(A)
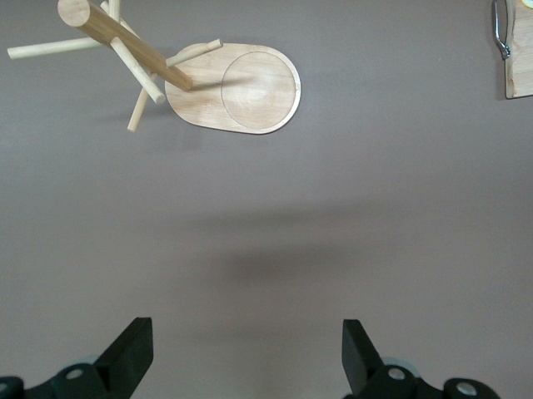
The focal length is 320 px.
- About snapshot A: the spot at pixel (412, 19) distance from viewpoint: 494 millimetres
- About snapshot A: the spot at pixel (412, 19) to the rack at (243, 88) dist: 283 millimetres
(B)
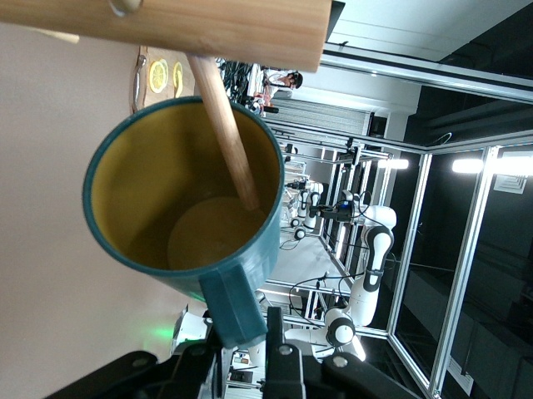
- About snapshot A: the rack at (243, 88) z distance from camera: 516 millimetres
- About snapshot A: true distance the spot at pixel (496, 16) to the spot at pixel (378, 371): 591 millimetres
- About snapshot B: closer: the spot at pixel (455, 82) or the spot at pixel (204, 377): the spot at pixel (204, 377)
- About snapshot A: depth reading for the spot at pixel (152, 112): 533 millimetres
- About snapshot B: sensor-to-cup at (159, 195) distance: 158 millimetres
